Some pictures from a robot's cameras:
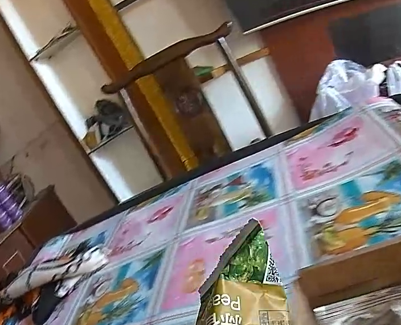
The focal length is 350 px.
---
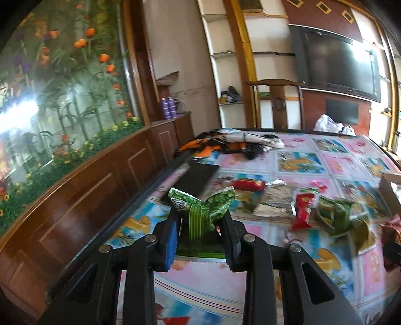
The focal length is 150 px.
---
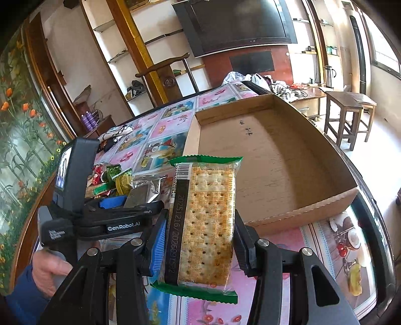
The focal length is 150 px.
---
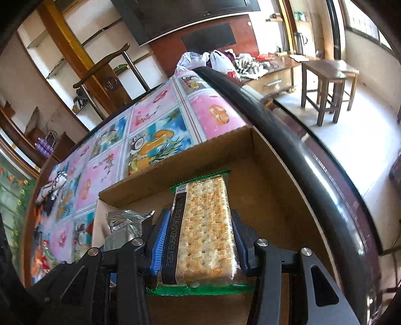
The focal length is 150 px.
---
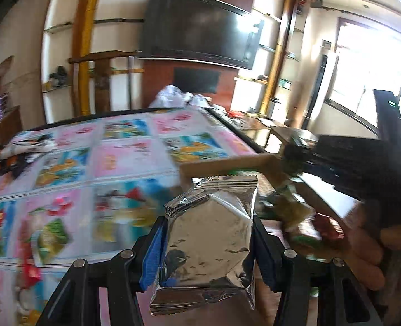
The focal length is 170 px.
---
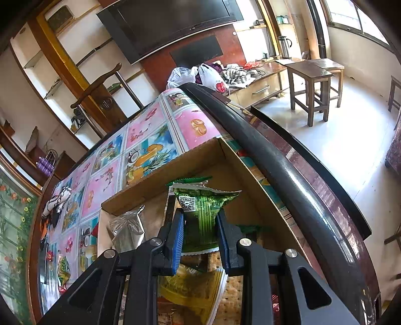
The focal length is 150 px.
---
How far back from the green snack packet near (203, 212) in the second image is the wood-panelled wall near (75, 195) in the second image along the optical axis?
0.562m.
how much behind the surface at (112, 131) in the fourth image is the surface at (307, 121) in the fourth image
0.675m.
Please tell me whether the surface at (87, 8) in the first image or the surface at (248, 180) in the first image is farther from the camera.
The surface at (87, 8) in the first image.
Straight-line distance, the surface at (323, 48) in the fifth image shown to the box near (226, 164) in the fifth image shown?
2.921m.
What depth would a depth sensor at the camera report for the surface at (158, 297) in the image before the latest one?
0.066m.
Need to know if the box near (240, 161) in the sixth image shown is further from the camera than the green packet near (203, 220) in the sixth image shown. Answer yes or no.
Yes.
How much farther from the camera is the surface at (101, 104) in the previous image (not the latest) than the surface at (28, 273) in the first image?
0.405m.
